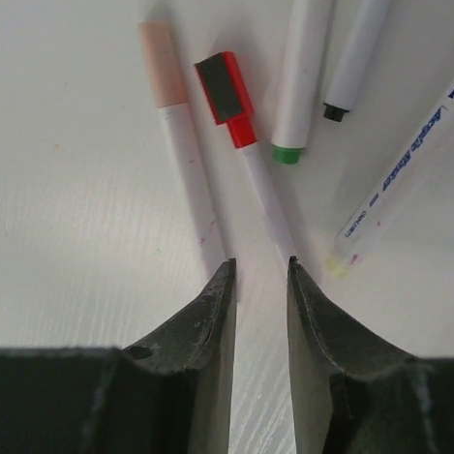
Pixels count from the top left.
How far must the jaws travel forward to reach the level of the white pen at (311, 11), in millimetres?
About 64 mm.
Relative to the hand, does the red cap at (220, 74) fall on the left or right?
Left.
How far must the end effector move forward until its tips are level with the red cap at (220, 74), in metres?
About 0.054 m.
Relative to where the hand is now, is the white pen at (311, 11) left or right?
Right.
